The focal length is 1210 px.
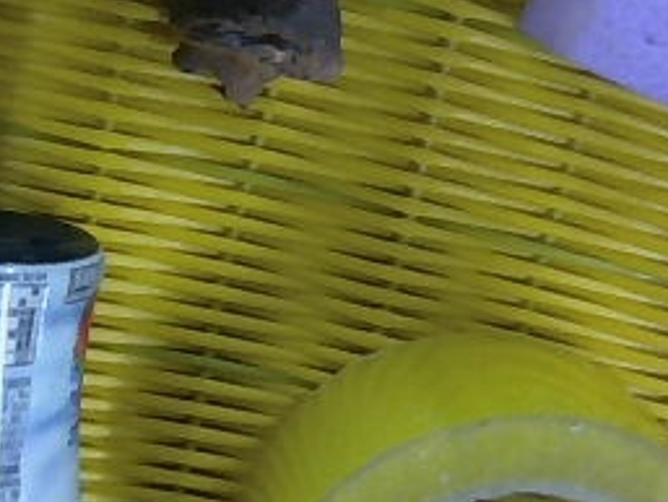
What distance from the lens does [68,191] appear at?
27.7cm

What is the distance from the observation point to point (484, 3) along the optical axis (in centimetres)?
27.5

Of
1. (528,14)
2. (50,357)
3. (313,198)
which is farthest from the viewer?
(313,198)

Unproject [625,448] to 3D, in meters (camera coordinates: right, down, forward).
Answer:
(0.059, 0.040, 0.249)

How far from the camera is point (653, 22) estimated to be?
0.216 metres

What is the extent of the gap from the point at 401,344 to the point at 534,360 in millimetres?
32

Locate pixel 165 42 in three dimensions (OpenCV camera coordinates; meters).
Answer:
(-0.038, -0.046, 0.268)

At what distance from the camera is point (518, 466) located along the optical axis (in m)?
0.247

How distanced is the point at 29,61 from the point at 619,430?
150 mm

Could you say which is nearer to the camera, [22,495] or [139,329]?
[22,495]

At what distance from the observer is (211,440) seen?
0.973ft

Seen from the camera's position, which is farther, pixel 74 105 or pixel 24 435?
pixel 74 105

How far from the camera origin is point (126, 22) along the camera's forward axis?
0.268 meters

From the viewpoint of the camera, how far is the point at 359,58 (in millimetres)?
275

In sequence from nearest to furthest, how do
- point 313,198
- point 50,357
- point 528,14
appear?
point 50,357, point 528,14, point 313,198

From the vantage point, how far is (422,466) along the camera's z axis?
24.4 centimetres

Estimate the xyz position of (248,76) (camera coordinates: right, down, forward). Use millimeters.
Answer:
(-18, -37, 255)

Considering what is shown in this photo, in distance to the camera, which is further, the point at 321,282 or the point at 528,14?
the point at 321,282

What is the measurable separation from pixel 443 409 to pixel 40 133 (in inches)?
4.28

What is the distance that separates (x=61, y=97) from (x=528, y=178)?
110 mm

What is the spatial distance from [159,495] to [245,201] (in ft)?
0.255

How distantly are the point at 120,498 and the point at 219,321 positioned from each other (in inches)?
2.05

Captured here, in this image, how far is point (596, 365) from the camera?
0.296 metres
